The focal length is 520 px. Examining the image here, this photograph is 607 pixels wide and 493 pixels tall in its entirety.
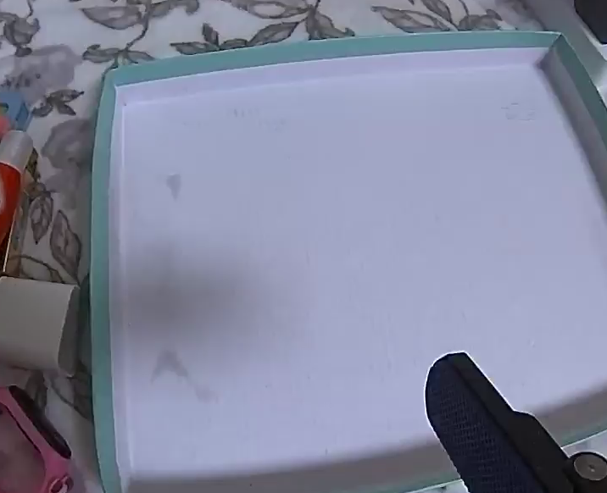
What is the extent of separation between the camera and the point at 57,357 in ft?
0.687

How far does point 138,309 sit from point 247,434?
8.0 centimetres

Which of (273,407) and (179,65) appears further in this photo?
(179,65)

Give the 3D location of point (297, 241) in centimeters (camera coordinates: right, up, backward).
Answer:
(-0.3, 0.2, -26.3)

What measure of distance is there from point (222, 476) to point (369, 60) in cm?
24.0

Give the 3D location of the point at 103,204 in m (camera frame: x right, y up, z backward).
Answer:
(-0.097, 0.020, -0.241)

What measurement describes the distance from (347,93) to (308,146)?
0.149 ft

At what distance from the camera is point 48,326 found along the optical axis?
21.4 cm

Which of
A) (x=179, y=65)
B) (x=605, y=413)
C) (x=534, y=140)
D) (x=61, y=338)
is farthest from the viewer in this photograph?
(x=534, y=140)

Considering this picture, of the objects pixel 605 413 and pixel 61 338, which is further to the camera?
pixel 605 413

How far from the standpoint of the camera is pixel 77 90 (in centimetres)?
29.8

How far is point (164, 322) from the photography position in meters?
0.243

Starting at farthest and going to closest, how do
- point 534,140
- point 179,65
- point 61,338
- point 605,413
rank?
point 534,140 → point 179,65 → point 605,413 → point 61,338

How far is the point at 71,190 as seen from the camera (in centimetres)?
27.1

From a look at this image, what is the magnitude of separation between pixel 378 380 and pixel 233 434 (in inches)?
2.78

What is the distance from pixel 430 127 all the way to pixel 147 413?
0.714 feet

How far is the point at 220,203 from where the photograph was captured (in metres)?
0.269

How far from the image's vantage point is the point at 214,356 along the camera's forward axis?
238 millimetres

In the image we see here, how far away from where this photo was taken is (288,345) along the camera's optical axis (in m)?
0.243

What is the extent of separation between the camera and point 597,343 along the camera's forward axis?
0.250 meters

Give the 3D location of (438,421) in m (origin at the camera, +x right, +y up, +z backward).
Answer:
(0.030, -0.038, -0.107)

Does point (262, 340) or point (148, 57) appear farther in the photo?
point (148, 57)

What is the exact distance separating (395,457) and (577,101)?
0.242 m
